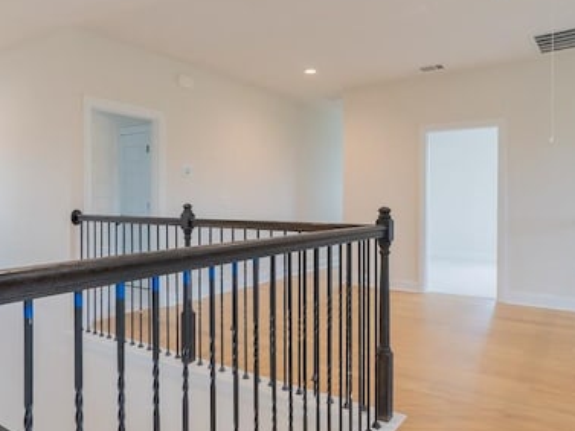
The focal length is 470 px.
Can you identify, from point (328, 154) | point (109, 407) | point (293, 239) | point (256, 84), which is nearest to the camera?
point (293, 239)

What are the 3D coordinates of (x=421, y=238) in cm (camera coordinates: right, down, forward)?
(155, 26, 551)

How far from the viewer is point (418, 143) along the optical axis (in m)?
5.51

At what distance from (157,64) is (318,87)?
219 centimetres

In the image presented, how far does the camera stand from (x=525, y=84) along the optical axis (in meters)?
4.92

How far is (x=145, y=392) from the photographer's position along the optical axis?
3.54 metres

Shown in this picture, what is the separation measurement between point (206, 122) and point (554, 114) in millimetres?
3661

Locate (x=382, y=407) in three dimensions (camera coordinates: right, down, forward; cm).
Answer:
(48, 98, 244)

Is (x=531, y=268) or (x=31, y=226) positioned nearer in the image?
(x=31, y=226)

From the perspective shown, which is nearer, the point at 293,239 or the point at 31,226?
the point at 293,239

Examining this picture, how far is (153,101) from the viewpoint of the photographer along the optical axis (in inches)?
184

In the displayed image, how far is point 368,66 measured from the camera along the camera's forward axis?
16.6 ft

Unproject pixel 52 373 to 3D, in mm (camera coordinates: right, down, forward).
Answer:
(-2086, 1401, 4072)

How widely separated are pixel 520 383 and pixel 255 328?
2.13 meters

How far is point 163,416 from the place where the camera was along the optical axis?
3.38 meters

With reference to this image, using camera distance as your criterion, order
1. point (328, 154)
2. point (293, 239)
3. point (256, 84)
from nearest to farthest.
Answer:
point (293, 239)
point (256, 84)
point (328, 154)

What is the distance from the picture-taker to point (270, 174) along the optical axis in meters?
6.40

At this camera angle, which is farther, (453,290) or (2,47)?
(453,290)

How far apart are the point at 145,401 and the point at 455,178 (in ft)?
23.8

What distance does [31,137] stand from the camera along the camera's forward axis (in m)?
4.13

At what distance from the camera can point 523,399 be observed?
273 cm

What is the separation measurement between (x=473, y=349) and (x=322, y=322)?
1324mm

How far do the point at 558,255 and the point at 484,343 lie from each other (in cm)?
171
